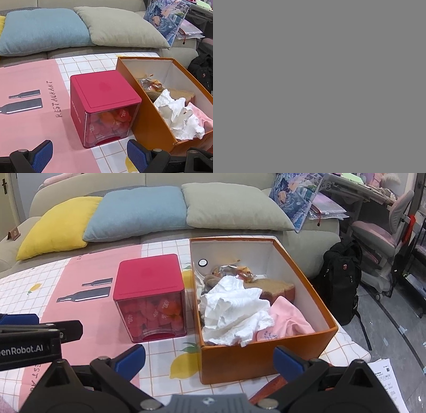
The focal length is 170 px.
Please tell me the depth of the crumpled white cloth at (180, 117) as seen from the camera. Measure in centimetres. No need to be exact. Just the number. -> 27
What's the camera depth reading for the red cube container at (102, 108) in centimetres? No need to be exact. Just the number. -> 29
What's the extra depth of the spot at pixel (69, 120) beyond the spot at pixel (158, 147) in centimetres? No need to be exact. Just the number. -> 11
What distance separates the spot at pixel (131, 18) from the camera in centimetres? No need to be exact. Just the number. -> 90
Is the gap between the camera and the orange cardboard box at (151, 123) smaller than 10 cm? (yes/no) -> No
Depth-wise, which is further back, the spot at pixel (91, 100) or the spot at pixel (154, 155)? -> spot at pixel (91, 100)
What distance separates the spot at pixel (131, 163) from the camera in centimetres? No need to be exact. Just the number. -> 33
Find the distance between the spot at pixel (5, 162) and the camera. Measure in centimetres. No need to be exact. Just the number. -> 8
